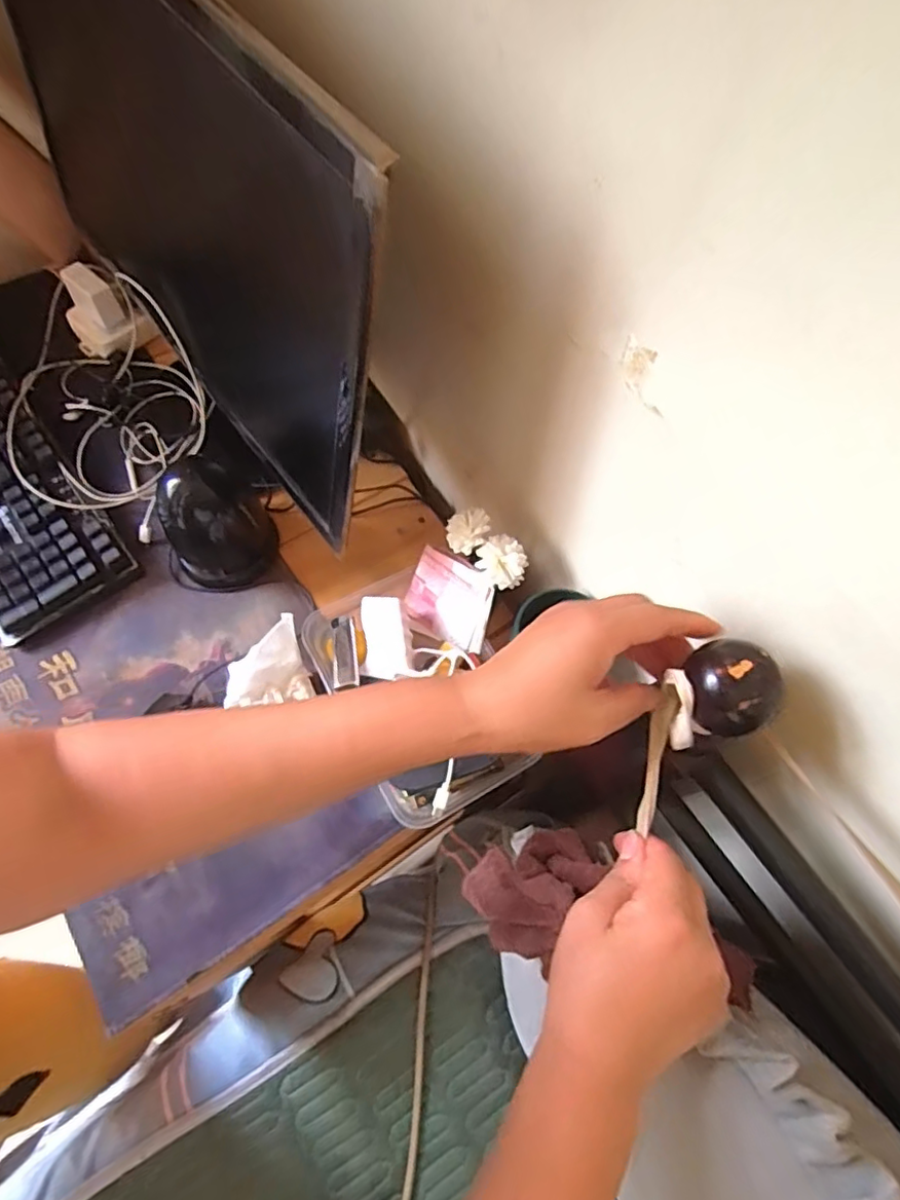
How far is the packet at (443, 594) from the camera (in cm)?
55.2
